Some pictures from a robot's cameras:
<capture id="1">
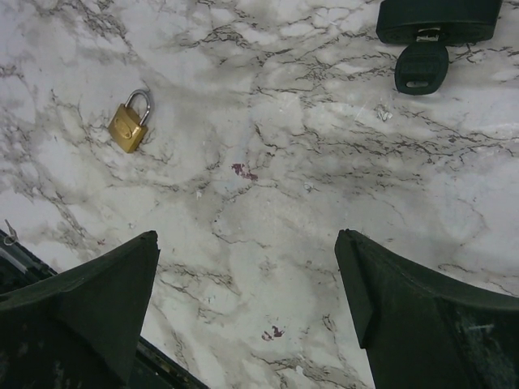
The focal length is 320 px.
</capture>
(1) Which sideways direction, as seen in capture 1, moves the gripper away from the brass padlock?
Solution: right
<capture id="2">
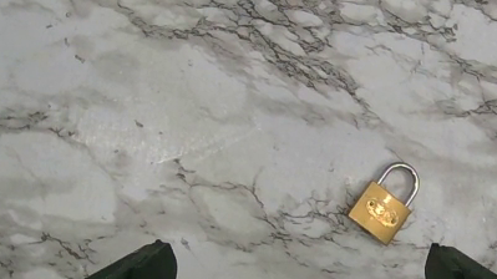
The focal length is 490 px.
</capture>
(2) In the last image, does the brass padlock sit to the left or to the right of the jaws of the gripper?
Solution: right
